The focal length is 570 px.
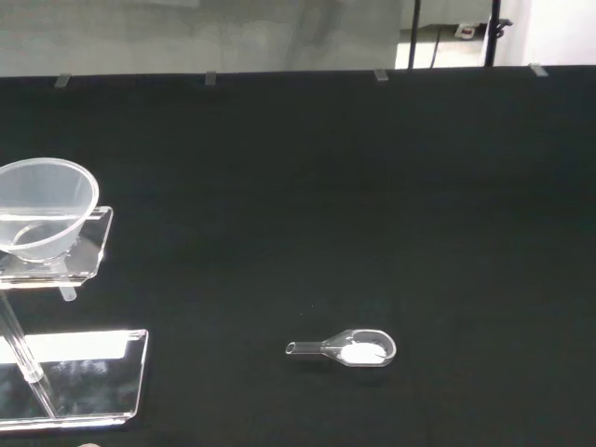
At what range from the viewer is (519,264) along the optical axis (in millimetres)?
664

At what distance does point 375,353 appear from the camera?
55.9 centimetres

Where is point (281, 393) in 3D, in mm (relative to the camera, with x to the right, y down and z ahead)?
(-18, 158, 531)

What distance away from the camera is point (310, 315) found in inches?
23.66

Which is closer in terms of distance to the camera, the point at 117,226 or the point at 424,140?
the point at 117,226

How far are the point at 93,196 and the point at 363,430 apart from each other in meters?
0.304

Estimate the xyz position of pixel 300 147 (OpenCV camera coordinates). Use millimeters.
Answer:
(0, -113, 834)

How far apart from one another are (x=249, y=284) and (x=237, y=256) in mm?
46

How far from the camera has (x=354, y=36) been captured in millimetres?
1097

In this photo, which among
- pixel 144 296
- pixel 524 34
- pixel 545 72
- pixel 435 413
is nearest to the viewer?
pixel 435 413

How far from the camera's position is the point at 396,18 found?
1081 millimetres

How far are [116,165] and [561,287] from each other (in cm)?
58.6

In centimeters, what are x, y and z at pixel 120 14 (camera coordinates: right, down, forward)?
(-32.9, -38.6, 105.2)

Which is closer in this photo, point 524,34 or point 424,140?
point 424,140

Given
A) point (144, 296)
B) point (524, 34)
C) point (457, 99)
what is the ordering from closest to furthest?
1. point (144, 296)
2. point (457, 99)
3. point (524, 34)

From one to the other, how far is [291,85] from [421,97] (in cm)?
21.8

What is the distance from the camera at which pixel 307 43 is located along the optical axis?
1100 millimetres

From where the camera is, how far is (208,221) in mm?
710

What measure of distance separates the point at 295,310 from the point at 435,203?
257mm

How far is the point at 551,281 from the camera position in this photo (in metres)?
0.644

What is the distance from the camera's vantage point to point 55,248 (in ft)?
1.293

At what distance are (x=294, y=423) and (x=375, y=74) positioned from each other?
67.7 centimetres

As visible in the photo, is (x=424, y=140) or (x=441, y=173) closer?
(x=441, y=173)
